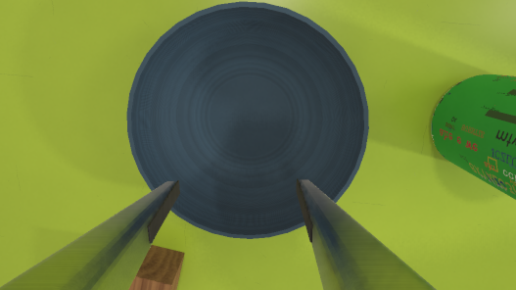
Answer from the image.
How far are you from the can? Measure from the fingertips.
5.9 inches.
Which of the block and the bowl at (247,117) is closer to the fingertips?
The bowl.
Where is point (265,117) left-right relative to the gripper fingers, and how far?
Right: 0.6 inches.
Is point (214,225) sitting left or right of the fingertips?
Left.
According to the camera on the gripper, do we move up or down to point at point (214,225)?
Down.
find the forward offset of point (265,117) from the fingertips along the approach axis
5.0 inches.
